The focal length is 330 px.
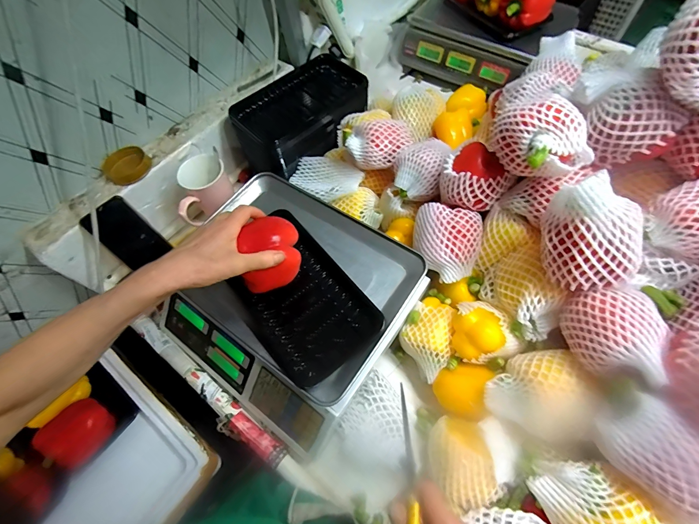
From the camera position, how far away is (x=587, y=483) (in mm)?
323

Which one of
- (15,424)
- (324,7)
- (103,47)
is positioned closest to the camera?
(15,424)

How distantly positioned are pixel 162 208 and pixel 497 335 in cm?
62.1

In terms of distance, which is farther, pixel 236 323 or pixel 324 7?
pixel 324 7

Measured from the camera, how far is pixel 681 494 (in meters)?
0.280

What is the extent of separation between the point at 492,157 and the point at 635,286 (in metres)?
0.226

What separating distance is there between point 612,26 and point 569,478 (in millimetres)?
1769

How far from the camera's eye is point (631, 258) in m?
0.332

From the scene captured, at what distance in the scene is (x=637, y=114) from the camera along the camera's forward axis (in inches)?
13.57

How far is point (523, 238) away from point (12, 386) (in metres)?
0.569

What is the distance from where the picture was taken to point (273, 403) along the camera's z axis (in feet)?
1.482

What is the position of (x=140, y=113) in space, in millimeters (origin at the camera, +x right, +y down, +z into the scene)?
(-365, -260, 573)

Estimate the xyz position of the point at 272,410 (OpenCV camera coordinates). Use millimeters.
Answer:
(-107, 206, 456)

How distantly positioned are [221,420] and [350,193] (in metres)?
0.401

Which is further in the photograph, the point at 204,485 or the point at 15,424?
the point at 204,485

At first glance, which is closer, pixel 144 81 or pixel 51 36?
pixel 51 36

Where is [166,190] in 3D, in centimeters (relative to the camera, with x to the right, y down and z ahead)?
(-34.2, -13.4, 61.1)

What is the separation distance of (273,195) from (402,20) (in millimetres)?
654

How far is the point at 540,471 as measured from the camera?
1.131 ft

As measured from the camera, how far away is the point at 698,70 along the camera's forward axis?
11.69 inches

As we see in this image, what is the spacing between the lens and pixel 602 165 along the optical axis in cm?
40.0

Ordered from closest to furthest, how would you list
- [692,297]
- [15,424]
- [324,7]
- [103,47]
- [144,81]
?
[15,424] < [692,297] < [103,47] < [144,81] < [324,7]

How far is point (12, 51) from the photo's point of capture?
0.422 m
